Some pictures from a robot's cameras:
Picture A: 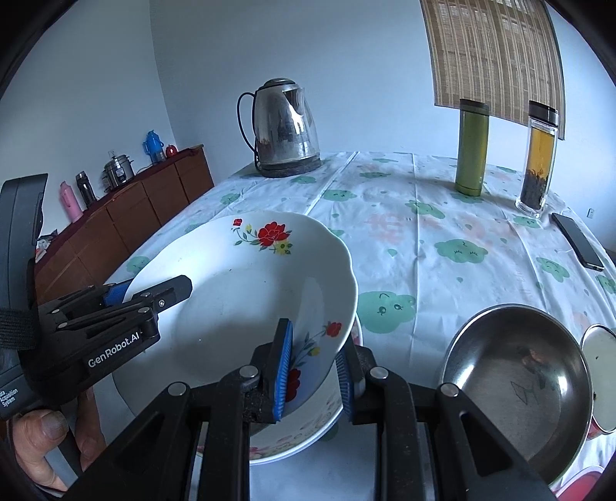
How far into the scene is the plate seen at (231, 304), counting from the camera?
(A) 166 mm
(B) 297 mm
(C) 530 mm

A

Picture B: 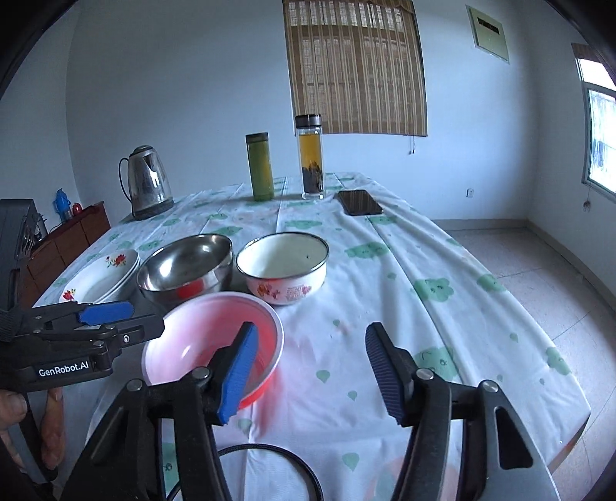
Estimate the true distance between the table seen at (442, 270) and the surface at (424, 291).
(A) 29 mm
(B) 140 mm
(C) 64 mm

C

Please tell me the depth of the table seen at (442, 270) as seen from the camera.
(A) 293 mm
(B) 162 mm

A

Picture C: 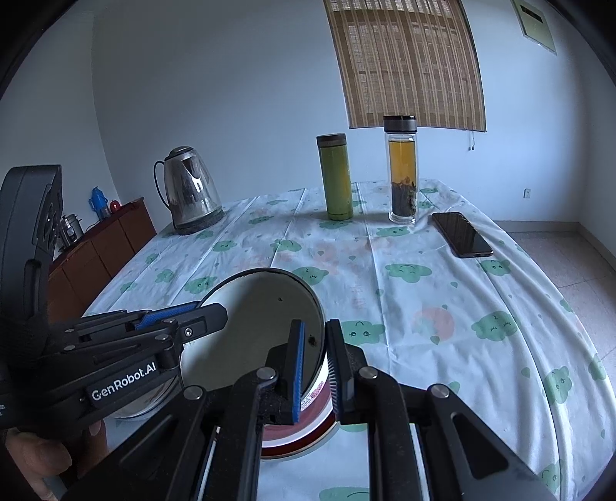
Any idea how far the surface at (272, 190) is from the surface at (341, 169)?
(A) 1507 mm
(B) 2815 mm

A

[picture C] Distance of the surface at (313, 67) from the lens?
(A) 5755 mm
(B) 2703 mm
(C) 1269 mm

C

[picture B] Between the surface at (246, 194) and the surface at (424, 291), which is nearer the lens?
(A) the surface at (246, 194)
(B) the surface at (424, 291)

B

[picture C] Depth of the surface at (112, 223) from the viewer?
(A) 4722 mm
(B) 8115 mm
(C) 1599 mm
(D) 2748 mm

C

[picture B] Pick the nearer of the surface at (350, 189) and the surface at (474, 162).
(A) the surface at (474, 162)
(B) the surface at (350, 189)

B

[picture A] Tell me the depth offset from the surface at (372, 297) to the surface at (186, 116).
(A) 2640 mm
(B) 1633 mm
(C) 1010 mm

B

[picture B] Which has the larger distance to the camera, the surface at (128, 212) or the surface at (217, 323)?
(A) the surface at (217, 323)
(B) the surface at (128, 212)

B

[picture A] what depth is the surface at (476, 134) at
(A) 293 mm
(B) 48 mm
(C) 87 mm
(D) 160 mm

A

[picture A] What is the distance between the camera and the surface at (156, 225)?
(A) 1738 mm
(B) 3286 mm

A

